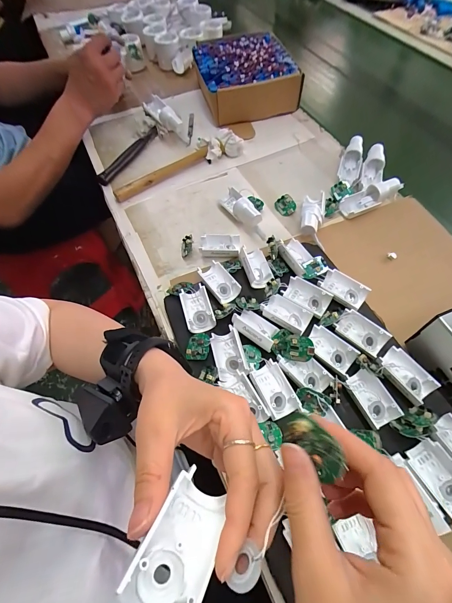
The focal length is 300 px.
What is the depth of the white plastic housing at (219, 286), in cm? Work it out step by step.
Edges: (198, 268), (227, 304)
Physical size ≈ 6.1 cm
Size in the image = √((227 − 198)² + (304 − 268)²) = 46 px
Distance from the camera = focal length × physical size / size in the image = 300 × 6.1 / 46 = 39.8 cm
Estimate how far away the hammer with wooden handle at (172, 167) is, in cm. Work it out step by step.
Edges: (113, 191), (243, 139)
Physical size ≈ 25.3 cm
Size in the image = √((243 − 113)² + (191 − 139)²) = 140 px
Distance from the camera = focal length × physical size / size in the image = 300 × 25.3 / 140 = 54.2 cm
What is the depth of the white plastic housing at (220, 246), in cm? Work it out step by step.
Edges: (199, 245), (240, 245)
Physical size ≈ 6.2 cm
Size in the image = 240 − 199 = 41 px
Distance from the camera = focal length × physical size / size in the image = 300 × 6.2 / 41 = 45.4 cm
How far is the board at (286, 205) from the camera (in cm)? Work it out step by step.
Edges: (278, 198), (292, 214)
Physical size ≈ 3.6 cm
Size in the image = √((292 − 278)² + (214 − 198)²) = 21 px
Distance from the camera = focal length × physical size / size in the image = 300 × 3.6 / 21 = 51.4 cm
